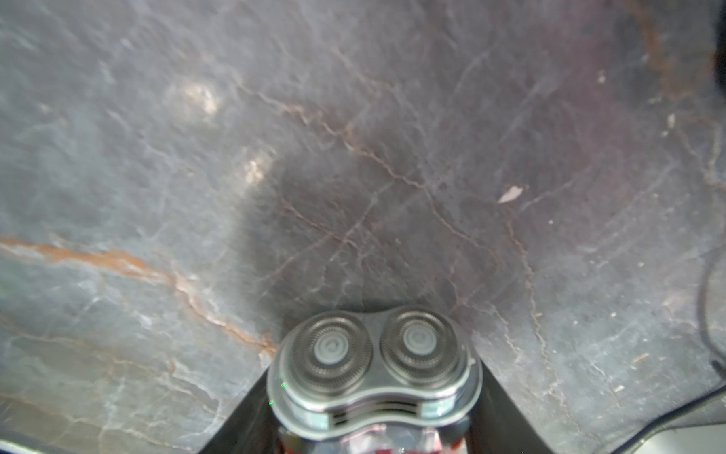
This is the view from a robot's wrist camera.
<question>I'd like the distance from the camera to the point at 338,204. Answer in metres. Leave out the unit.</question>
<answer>0.071</answer>
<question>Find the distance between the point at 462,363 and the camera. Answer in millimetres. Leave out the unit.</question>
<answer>69</answer>
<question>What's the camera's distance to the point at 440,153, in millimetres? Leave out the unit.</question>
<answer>65</answer>
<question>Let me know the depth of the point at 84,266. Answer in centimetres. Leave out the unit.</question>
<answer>7.6</answer>
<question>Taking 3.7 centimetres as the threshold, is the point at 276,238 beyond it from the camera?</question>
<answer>Yep.</answer>
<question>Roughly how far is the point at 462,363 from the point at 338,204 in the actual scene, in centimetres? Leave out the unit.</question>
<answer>4.9</answer>
